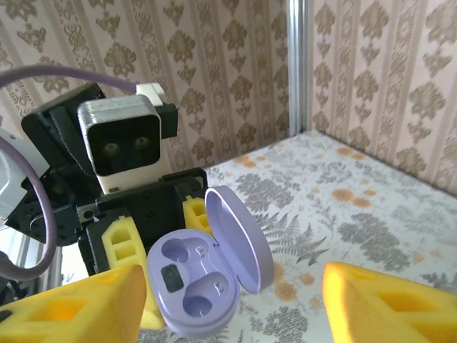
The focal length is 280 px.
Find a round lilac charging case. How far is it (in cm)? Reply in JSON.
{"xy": [197, 271], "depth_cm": 14.1}
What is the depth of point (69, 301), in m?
0.071
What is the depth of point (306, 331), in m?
0.360
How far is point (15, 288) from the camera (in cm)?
42.3
